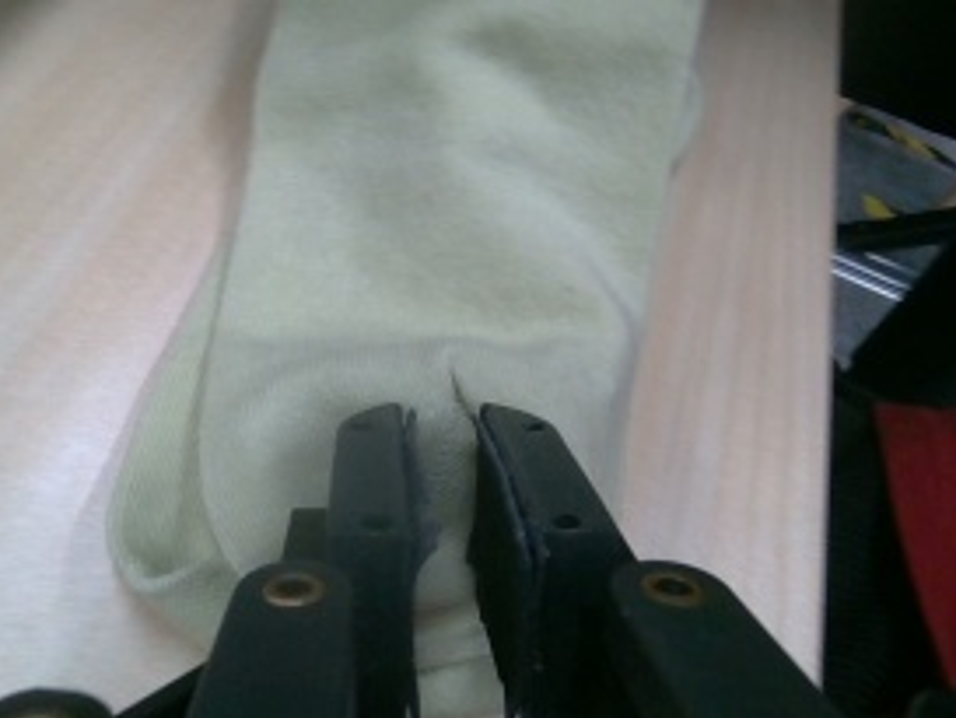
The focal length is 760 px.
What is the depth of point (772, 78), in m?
0.203
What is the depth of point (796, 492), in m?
0.141
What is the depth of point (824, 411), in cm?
15.2
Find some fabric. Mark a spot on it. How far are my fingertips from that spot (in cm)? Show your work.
Where the fingertips would meet: pixel (434, 470), depth: about 11.4 cm
Fabric: pixel (425, 285), depth: about 12.0 cm
Forward = object depth - fingertip depth = 12.0 - 11.4 = 0.6 cm
Right of the fingertips: about -0.1 cm
Down from the fingertips: about -2.9 cm
Distance = sqrt(forward^2 + right^2 + down^2) = sqrt(0.6^2 + (-0.1)^2 + (-2.9)^2) = 3.0 cm
